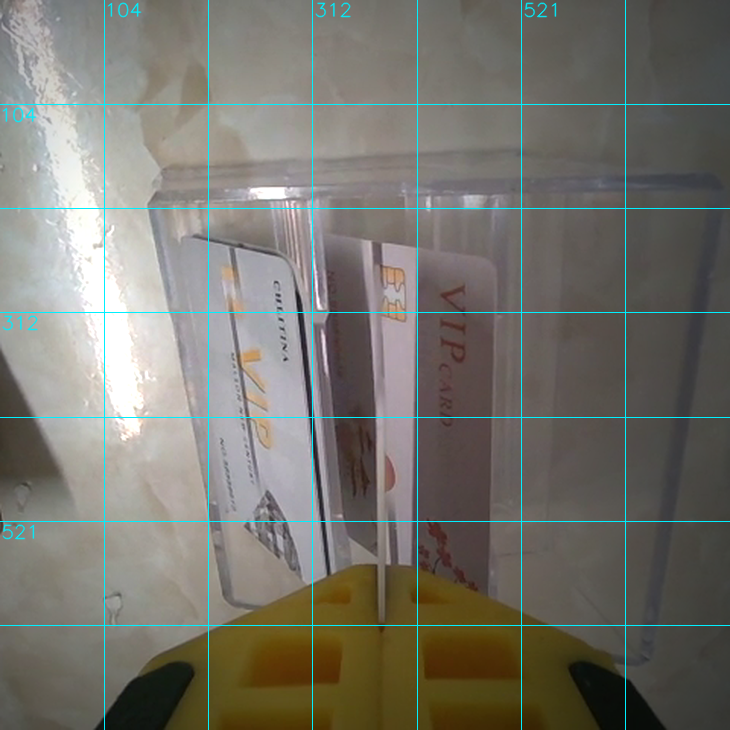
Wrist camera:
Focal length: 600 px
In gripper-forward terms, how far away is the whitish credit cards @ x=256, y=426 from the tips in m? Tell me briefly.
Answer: 0.060 m or so.
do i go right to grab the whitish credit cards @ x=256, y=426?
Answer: no
